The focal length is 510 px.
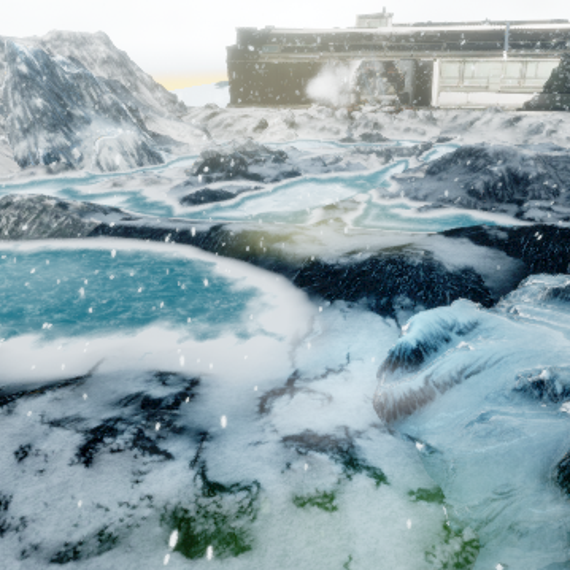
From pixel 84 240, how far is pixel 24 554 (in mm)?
11105

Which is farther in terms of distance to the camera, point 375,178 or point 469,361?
point 375,178

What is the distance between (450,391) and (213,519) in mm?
3742

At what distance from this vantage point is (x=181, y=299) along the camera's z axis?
12.2m

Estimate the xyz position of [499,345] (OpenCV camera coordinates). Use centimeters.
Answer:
(340, 96, 771)

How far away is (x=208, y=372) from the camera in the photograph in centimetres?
902

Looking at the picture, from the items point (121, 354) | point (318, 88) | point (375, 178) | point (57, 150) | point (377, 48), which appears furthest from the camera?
point (377, 48)

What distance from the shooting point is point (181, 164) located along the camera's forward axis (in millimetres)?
25660

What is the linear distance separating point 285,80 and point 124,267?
2488 centimetres

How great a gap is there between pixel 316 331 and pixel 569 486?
5642 mm

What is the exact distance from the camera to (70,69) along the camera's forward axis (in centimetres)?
2927

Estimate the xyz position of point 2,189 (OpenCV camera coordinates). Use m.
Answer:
(-11.40, -3.84, 22.07)

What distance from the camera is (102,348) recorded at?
10.1 meters

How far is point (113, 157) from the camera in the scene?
23.7 m

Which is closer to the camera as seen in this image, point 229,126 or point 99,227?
point 99,227

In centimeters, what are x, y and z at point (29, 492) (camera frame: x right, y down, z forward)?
(-307, 254, 642)

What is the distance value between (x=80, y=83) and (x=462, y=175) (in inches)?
830

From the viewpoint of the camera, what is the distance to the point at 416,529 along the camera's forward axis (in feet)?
17.5

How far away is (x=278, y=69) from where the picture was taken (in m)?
34.6

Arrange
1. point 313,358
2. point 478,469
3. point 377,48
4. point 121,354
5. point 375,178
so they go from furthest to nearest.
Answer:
point 377,48, point 375,178, point 121,354, point 313,358, point 478,469

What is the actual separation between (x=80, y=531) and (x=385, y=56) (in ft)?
107

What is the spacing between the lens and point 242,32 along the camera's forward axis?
122ft
